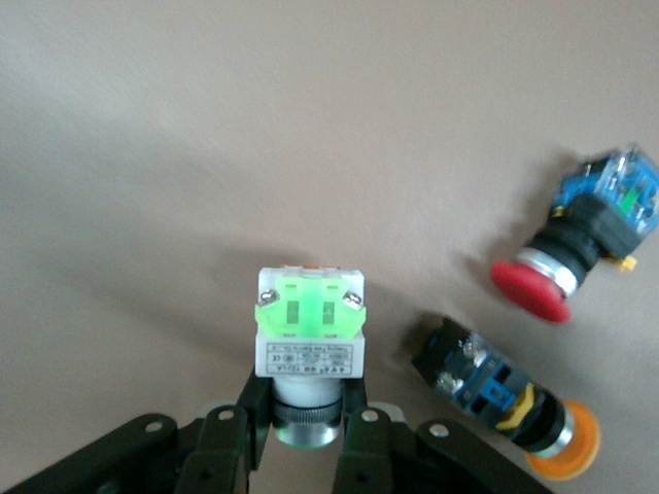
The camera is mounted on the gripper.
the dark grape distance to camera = Not visible.
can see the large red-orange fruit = No.
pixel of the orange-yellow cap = (571, 447)
